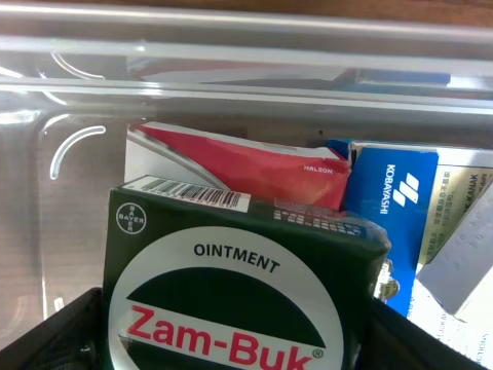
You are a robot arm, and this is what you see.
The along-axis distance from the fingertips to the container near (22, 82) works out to 0.066 m.
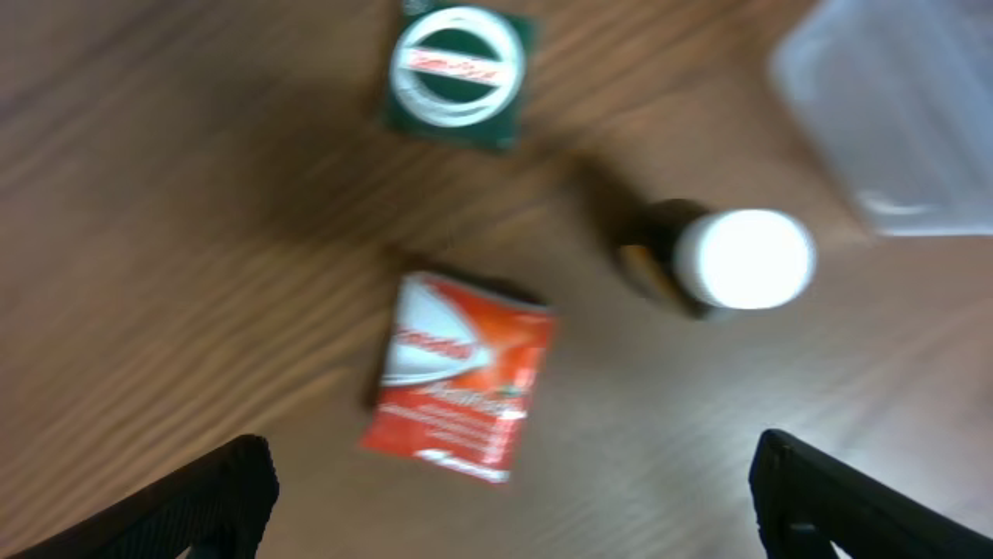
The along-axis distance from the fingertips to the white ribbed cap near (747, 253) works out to 0.065 m.
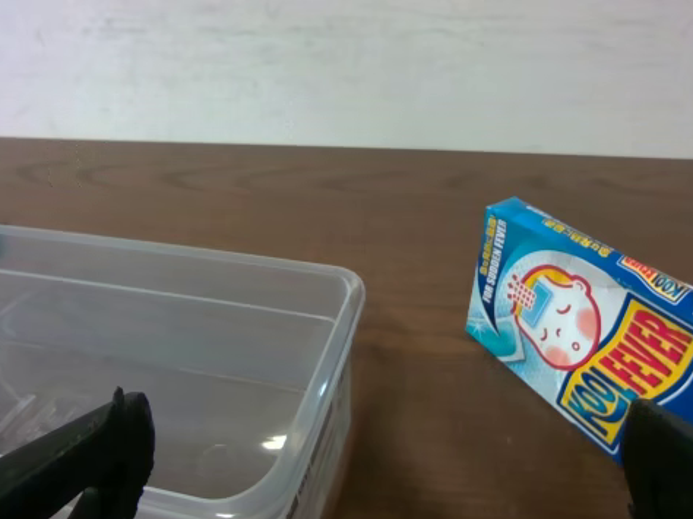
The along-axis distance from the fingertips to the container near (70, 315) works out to 0.197 m.
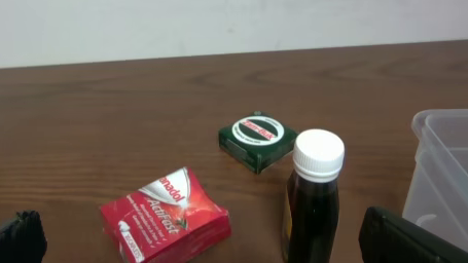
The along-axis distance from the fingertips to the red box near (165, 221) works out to 0.126 m.
